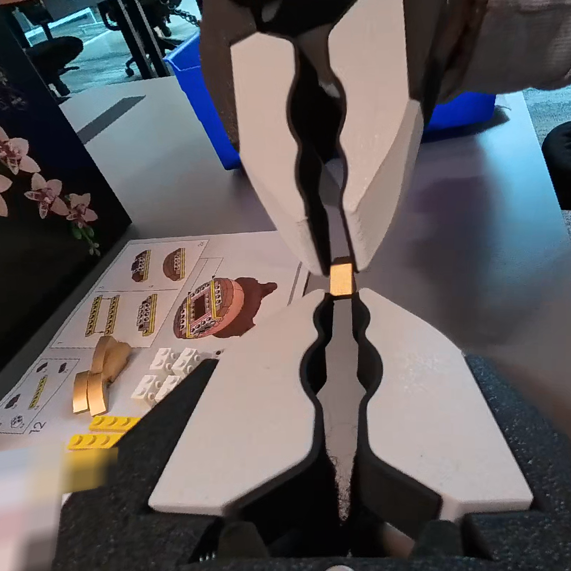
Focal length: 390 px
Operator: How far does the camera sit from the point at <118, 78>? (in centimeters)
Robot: 366.5 centimeters
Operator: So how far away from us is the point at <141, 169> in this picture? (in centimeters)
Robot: 49.5 centimeters
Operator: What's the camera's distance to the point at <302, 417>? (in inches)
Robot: 3.1 inches
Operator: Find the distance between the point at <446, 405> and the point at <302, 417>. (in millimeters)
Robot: 30 millimeters
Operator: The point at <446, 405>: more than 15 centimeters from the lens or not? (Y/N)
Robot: N
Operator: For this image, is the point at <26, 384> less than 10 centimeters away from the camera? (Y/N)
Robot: N
